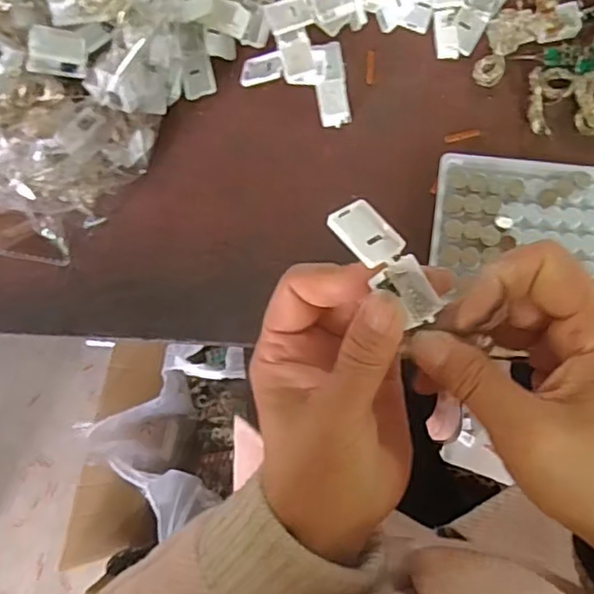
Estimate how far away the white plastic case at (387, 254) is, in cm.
24.0
